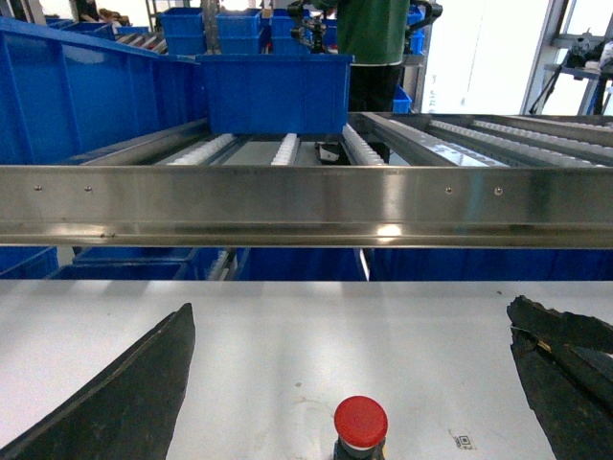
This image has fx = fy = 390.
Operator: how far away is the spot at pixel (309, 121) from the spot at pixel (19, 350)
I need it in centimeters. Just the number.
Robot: 68.9
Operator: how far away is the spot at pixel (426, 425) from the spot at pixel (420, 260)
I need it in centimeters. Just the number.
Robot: 48.5
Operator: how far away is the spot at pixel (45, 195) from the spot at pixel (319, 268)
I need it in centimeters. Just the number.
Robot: 85.3
